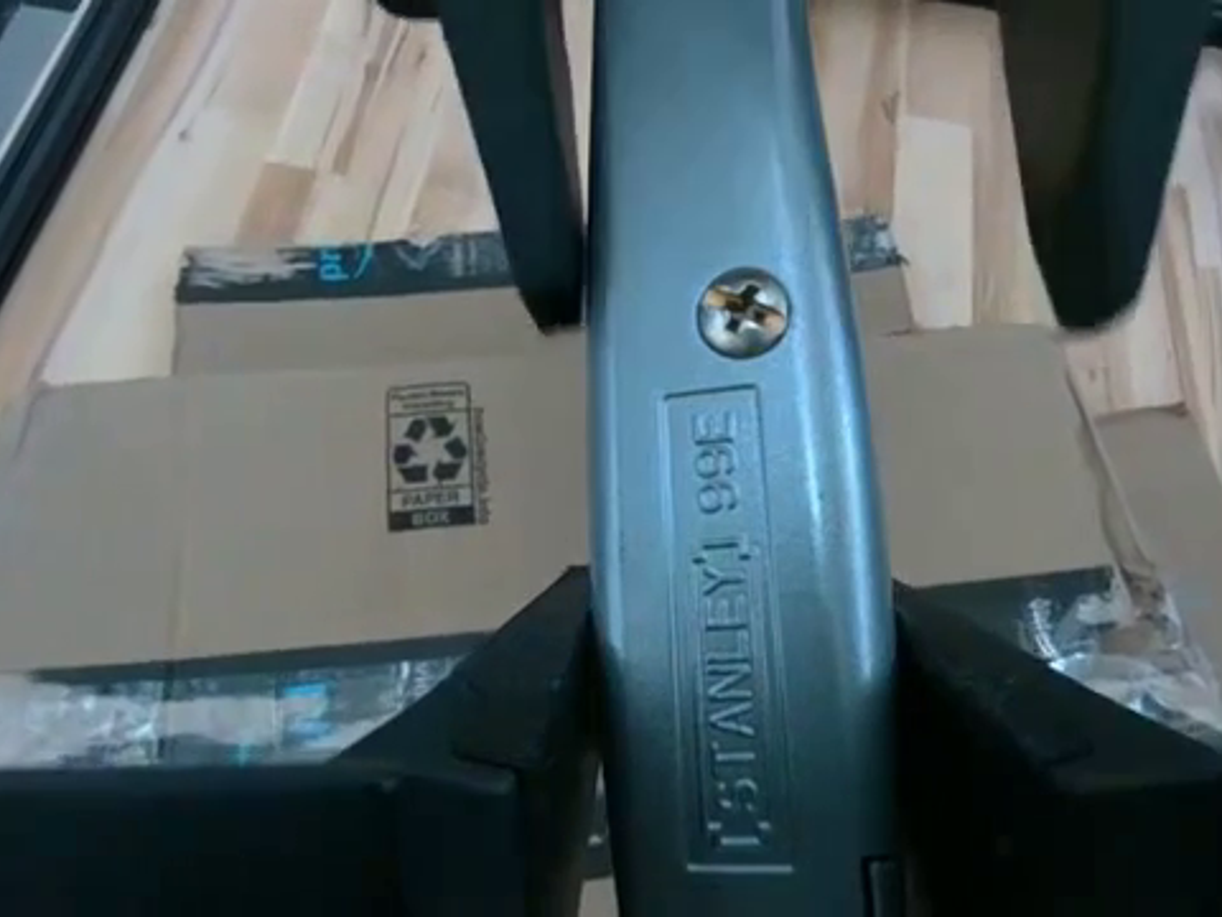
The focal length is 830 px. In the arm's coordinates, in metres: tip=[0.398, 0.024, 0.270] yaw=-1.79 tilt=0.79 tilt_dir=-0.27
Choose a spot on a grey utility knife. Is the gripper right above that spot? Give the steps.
Grey utility knife: at (724, 485)
Where the gripper would land: (728, 609)
Gap right in the image ≈ -0.004 m
Gap up in the image ≈ 0.003 m
Image right, in the arm's axes = (cos(yaw), sin(yaw)) = (cos(-1.79), sin(-1.79)) = (-0.217, -0.976)
Image up, in the arm's axes = (-sin(yaw), cos(yaw)) = (0.976, -0.217)
Move = gap right × image right + gap up × image up = -0.004 × (-0.217, -0.976) + 0.003 × (0.976, -0.217) = (0.004, 0.003) m
Target = tip + move = (0.398, 0.024) + (0.004, 0.003) = (0.402, 0.027) m
Length of the move = √(0.004² + 0.003²) = 0.005 m
Lined up (within 0.02 m)? 0.005 < 0.02, so yes
